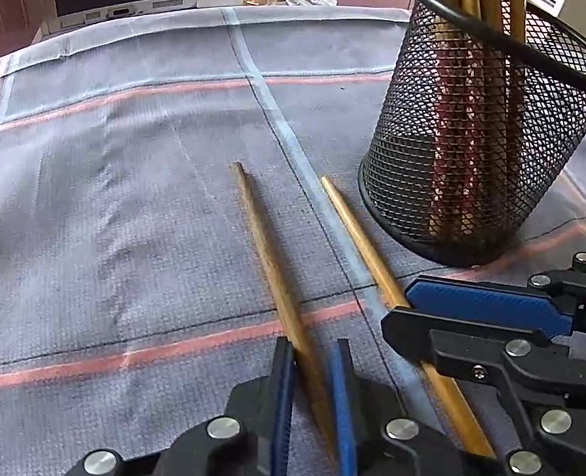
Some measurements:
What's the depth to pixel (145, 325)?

The range from the camera to pixel (145, 325) is 5.0 in.

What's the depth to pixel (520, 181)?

The range from the camera to pixel (520, 181) is 5.0 in.

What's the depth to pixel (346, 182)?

The range from the camera to pixel (346, 182) is 7.2 in.

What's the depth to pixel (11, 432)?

The range from the camera to pixel (11, 432) is 3.7 in.

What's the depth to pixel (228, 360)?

The range from the camera to pixel (228, 360) is 4.9 in.

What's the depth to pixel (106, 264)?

The range from the camera to pixel (106, 264) is 5.5 in.

